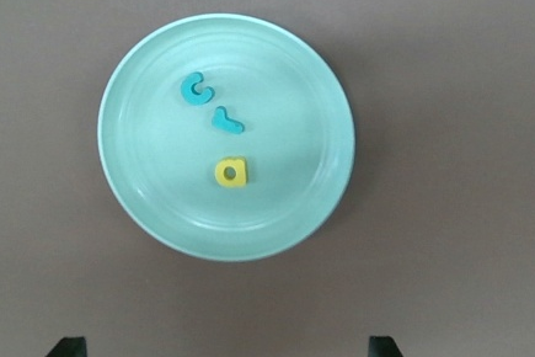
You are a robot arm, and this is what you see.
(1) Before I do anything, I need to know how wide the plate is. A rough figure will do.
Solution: roughly 193 mm
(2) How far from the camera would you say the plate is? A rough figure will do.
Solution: roughly 393 mm
